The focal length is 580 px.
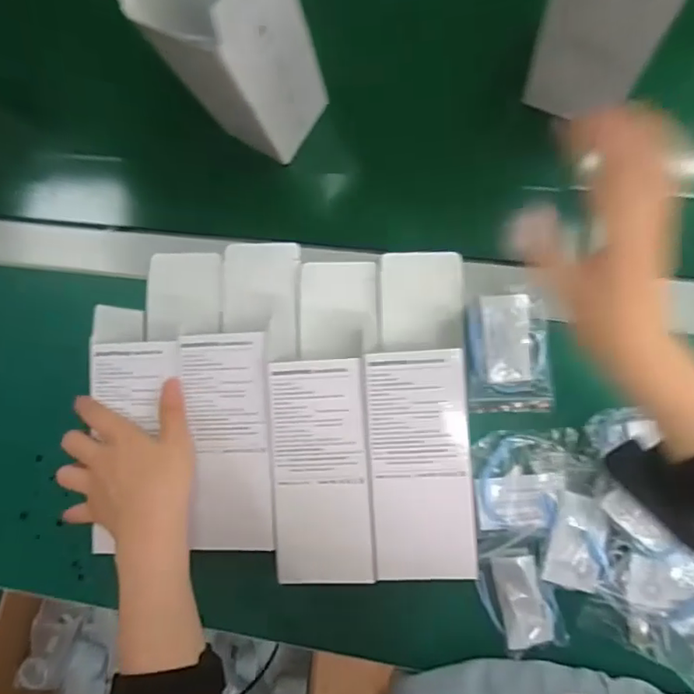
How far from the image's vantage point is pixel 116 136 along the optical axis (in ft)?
2.898

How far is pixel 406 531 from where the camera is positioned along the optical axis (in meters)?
0.410

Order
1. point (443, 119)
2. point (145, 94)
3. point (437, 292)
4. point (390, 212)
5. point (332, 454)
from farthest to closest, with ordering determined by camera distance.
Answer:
point (145, 94) > point (390, 212) > point (443, 119) > point (437, 292) > point (332, 454)

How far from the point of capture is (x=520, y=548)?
449mm

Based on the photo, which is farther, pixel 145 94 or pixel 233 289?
pixel 145 94

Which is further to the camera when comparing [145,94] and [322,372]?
[145,94]

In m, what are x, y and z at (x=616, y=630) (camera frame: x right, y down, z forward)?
(0.206, 0.216, 0.439)

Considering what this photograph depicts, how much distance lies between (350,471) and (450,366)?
0.105m

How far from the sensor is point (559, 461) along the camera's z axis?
46.0cm

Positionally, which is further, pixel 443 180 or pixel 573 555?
pixel 443 180

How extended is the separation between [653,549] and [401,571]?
0.620 ft

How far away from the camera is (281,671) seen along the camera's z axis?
41.28 inches

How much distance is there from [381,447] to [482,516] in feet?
0.372

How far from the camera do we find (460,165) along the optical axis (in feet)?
2.343

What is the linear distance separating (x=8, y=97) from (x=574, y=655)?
0.897 metres

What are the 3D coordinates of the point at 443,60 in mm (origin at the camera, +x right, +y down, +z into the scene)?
(114, -337, 675)

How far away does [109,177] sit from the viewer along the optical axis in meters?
0.907

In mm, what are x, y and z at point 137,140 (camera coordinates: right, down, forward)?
(-330, -325, 905)

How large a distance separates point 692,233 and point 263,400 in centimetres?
63.4

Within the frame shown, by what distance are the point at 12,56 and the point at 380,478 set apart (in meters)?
0.748

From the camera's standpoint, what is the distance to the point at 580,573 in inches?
16.99

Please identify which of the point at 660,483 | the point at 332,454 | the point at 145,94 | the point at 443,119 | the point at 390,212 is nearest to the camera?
the point at 660,483

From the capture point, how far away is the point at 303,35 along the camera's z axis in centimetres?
41.3
